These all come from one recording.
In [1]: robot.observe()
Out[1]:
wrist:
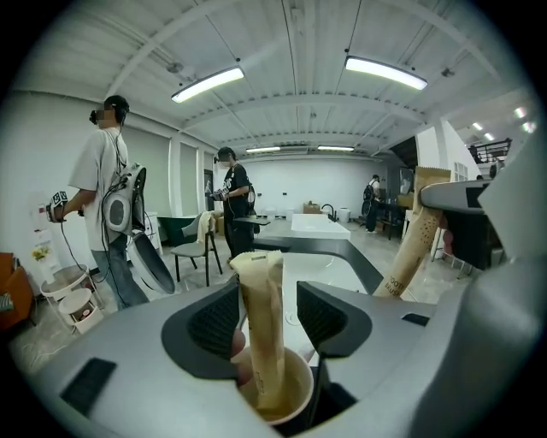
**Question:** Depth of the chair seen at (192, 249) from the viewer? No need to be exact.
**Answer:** It's roughly 1.3 m from the lens.

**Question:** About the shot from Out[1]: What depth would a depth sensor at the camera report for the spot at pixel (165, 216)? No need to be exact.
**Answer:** Approximately 2.6 m.

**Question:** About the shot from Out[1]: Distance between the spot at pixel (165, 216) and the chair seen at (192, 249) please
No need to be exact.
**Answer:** Around 2.1 m.

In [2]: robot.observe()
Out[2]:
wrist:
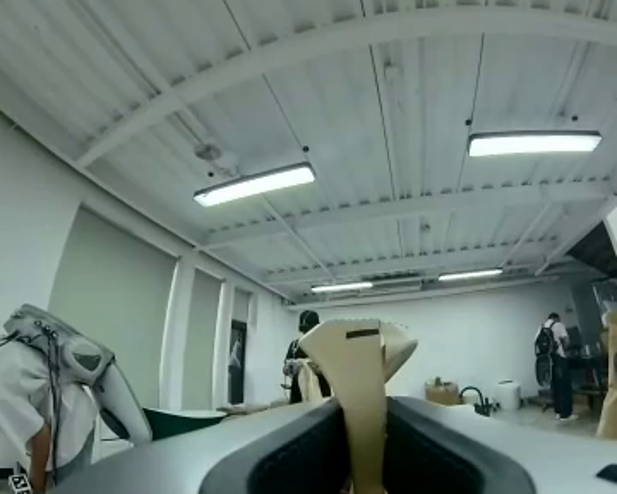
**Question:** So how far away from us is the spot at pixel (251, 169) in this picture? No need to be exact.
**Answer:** Roughly 2.5 m from the viewpoint.

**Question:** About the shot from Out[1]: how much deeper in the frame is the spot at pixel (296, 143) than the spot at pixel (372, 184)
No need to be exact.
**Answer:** 1.1 m.

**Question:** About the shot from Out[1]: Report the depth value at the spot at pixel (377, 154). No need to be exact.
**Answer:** That's 3.8 m.

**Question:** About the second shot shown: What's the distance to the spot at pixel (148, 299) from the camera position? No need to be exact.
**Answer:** About 3.0 m.

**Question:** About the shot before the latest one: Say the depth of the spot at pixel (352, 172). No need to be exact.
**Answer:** It's about 4.3 m away.

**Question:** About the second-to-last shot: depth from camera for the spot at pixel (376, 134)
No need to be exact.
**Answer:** Around 2.8 m.

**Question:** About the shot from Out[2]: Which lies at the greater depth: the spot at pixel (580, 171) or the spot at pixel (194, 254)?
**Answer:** The spot at pixel (194, 254) is further away.

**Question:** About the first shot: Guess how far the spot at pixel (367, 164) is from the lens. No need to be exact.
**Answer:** It's about 4.1 m away.

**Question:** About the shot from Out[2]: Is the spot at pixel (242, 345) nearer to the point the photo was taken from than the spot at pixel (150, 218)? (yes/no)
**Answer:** No.

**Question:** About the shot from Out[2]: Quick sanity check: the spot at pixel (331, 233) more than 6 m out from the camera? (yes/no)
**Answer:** No.

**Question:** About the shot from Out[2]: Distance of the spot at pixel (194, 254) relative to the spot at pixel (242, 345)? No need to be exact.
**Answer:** Around 2.0 m.

